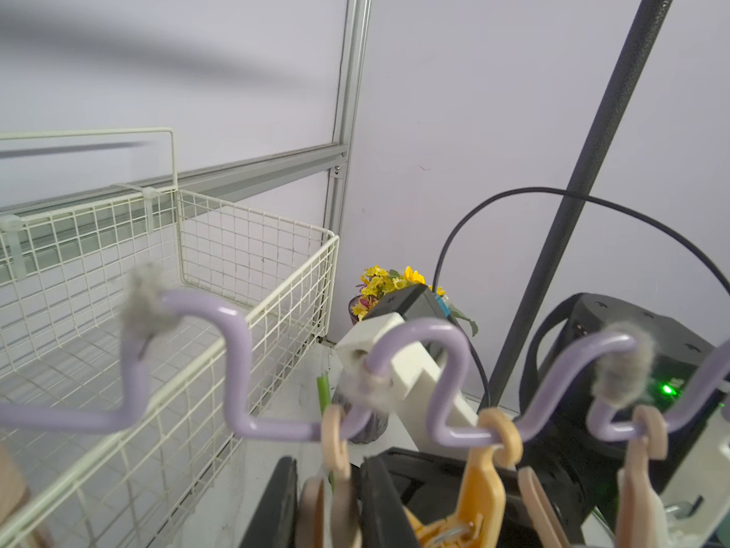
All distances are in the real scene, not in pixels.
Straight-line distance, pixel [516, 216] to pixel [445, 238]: 12.3 cm.
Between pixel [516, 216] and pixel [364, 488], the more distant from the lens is pixel [516, 216].
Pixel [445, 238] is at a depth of 68.3 cm.
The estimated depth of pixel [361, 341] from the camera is 15.1 cm.
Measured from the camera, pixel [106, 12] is 21.7 cm away.
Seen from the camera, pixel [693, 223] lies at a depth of 57.2 cm.
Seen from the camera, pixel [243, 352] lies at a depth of 6.8 cm.
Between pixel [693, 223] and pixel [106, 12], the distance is 75.5 cm.
